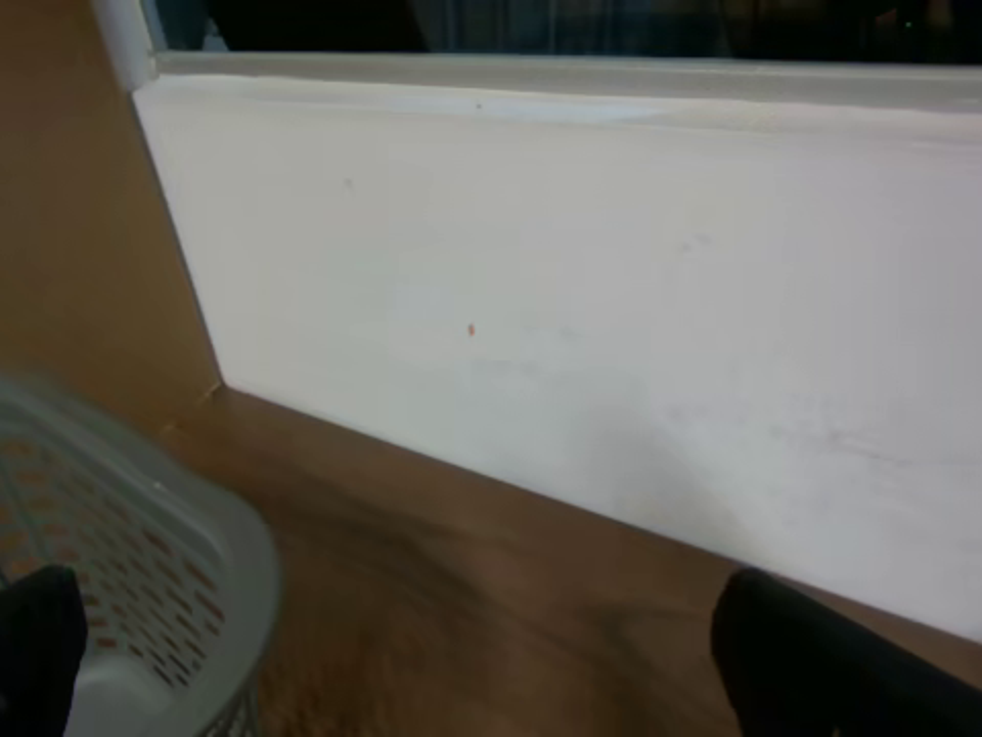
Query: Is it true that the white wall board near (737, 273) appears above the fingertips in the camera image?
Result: yes
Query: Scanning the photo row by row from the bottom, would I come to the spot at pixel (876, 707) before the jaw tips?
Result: yes
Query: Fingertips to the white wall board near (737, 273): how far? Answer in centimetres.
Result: 41.4
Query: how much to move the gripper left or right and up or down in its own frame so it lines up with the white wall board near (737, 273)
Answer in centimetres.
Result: right 22.3, down 6.0
